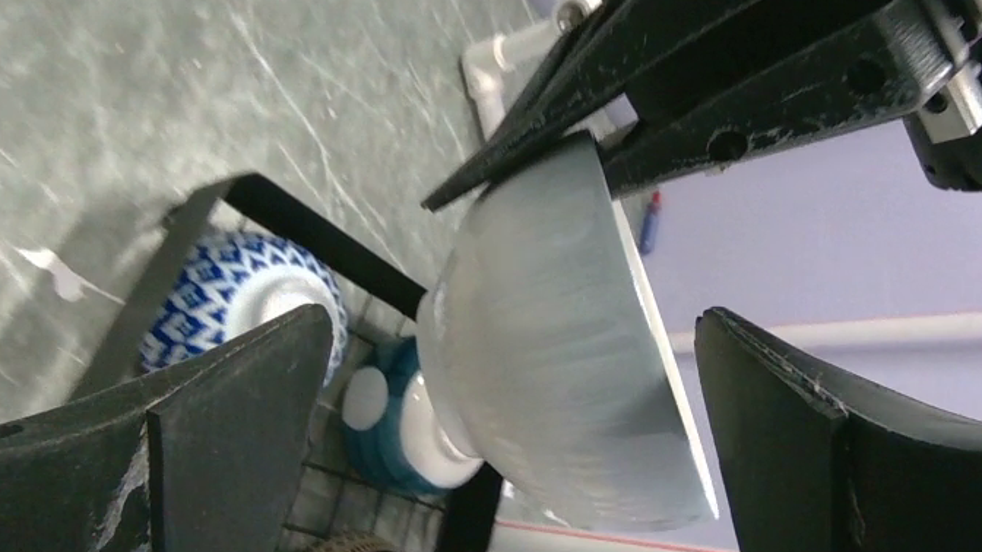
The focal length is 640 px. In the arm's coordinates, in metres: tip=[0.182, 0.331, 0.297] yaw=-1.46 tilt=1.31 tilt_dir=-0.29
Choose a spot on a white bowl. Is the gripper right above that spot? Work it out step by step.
White bowl: pixel (548, 362)
Where the gripper would land: (511, 323)
Gap right in the image: about 0.002 m
Gap up in the image: about -0.009 m
Image right, in the arm's axes = (cos(yaw), sin(yaw)) = (cos(-1.46), sin(-1.46)) = (0.111, -0.994)
Image up, in the arm's axes = (-sin(yaw), cos(yaw)) = (0.994, 0.111)
Move = gap right * image right + gap up * image up = 0.002 * (0.111, -0.994) + (-0.009) * (0.994, 0.111) = (-0.009, -0.003) m
Goal = tip + move = (0.182, 0.331) + (-0.009, -0.003) = (0.173, 0.328) m
Length of the move = sqrt((-0.009)^2 + (-0.003)^2) = 0.009 m
Lined up (within 0.02 m)? 0.009 < 0.02, so yes
